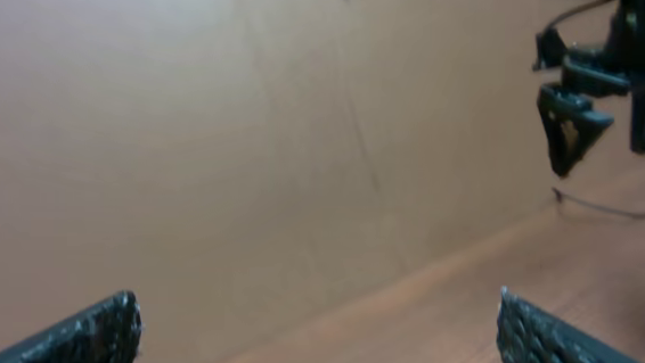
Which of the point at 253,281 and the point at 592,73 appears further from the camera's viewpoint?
the point at 253,281

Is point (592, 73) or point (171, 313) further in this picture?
point (171, 313)

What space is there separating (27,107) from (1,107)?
3.2 centimetres

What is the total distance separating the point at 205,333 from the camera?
613 millimetres

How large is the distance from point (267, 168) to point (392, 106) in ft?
0.85

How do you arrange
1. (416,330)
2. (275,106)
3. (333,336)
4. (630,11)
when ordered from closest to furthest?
(630,11) → (416,330) → (333,336) → (275,106)

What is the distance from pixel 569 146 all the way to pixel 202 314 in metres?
0.57

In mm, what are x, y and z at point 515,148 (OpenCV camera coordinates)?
(397, -68, 757)

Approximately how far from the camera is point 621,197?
2.338 ft

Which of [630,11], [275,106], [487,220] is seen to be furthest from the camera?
[487,220]

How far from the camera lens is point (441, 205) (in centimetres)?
71.8

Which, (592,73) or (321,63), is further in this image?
(321,63)

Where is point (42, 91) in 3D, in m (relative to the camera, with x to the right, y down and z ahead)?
(-0.412, -0.133, 0.541)

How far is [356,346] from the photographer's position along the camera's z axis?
539mm

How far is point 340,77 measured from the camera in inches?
25.92

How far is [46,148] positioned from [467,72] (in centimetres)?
73.6

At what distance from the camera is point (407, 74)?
691mm

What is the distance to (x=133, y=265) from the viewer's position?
22.95 inches

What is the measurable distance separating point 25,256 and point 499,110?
0.86 meters

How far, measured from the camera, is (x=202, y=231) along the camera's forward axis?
608mm

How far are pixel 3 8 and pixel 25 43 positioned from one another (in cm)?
5.3

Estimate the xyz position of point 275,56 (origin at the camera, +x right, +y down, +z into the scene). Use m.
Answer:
(-0.080, -0.213, 0.627)

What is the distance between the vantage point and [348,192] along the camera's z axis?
67.0 cm
